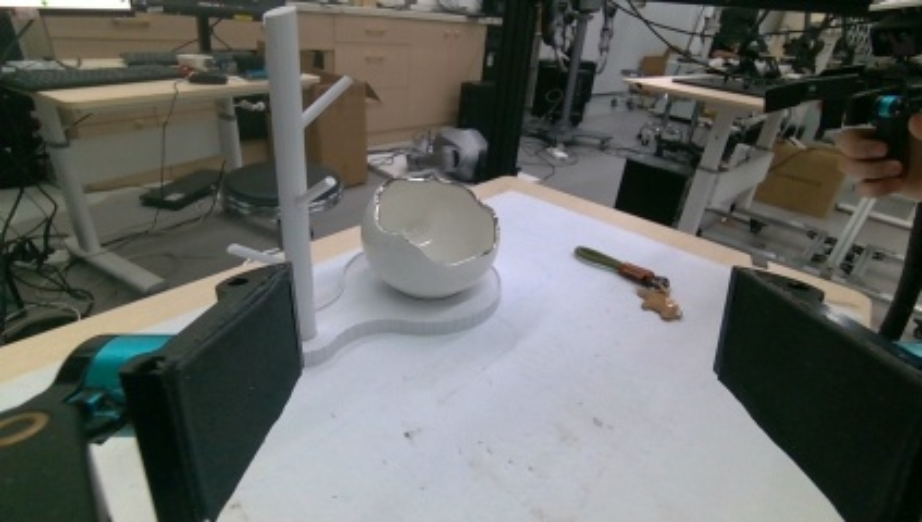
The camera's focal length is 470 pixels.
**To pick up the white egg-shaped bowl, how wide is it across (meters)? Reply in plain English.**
0.132 m

